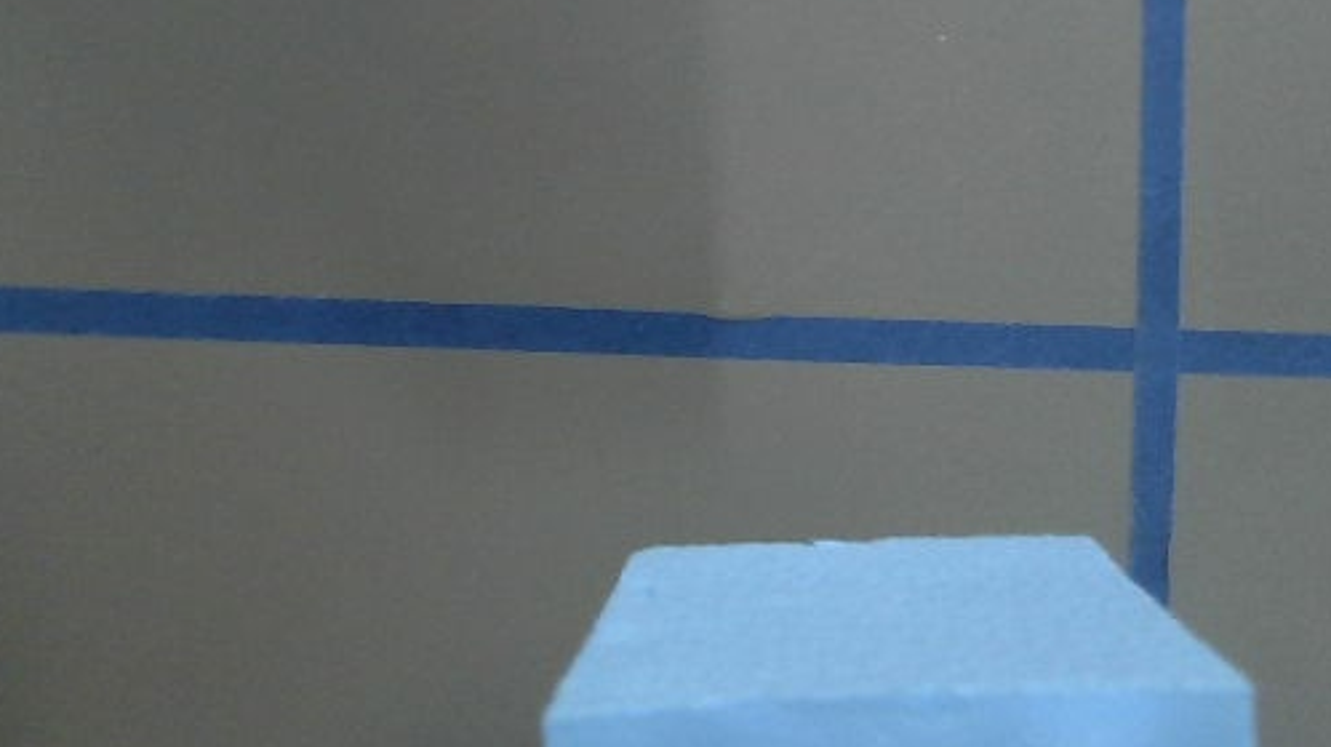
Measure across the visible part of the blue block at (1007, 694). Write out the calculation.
Real size ≈ 5.6 cm
Endpoints: (556, 694), (1252, 694)
Size in the image = 1252 - 556 = 696 px
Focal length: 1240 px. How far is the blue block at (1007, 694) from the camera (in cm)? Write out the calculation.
Depth = focal length * real size / size in the image = 1240 * 5.6 / 696 = 10.0 cm
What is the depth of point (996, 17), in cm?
28.0
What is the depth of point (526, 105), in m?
0.274
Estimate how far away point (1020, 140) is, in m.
0.280
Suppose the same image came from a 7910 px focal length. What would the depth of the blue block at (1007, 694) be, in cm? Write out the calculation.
Depth = focal length * real size / size in the image = 7910 * 5.6 / 696 = 63.6 cm
